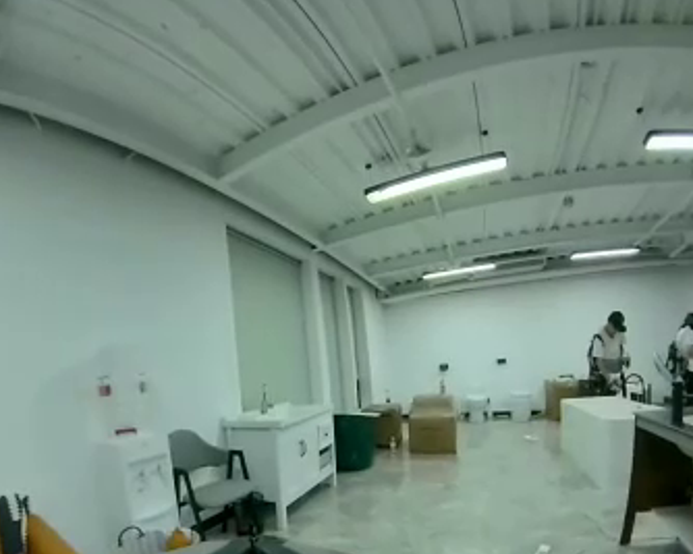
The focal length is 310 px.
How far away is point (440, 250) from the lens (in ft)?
17.688

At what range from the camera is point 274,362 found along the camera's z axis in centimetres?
311.5

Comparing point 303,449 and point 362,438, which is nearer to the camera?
point 303,449

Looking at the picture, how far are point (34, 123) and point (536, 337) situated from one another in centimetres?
687.8

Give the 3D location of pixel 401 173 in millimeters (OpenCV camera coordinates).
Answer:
(550, -1021, 3280)

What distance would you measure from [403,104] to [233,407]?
242.2 cm

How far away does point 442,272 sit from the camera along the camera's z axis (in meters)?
5.599

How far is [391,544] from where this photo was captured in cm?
148.1

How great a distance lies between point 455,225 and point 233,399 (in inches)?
149.32

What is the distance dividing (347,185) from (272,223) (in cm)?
87.9

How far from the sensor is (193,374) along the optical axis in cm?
189.8

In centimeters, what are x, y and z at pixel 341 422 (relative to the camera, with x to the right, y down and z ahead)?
(-0.5, 144.1, 297.5)

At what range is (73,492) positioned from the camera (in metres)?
0.900

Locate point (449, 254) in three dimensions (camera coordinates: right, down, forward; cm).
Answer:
(162.8, -39.6, 527.0)

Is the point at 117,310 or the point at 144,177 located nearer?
the point at 117,310

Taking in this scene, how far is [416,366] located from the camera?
18.939ft

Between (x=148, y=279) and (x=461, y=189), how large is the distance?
331.2 cm

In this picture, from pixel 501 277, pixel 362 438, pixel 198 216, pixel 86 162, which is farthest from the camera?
pixel 501 277

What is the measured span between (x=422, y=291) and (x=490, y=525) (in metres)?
4.489

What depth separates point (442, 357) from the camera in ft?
18.752

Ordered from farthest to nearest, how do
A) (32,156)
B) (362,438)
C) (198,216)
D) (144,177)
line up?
1. (362,438)
2. (198,216)
3. (144,177)
4. (32,156)

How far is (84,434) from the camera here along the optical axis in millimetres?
1079

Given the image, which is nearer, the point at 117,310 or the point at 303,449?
the point at 117,310
